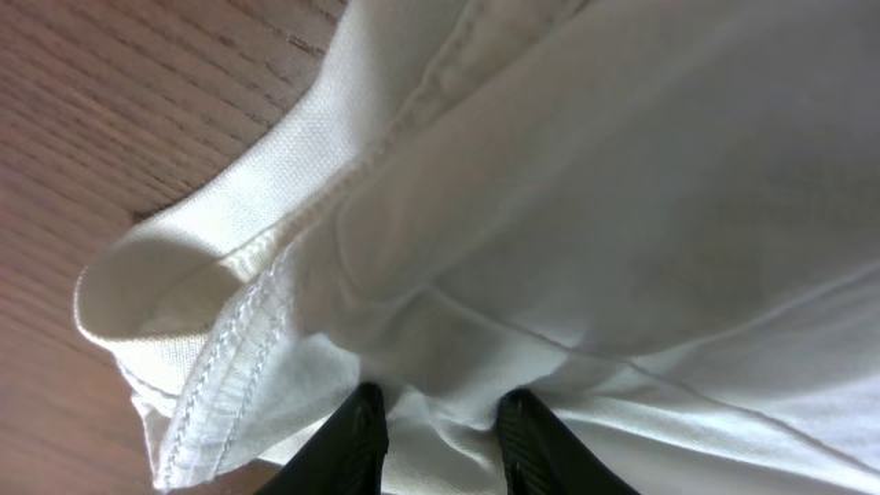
To center the white fabric at (552,204) on the tool axis, the gripper moves 1 in to the right and 2 in up.
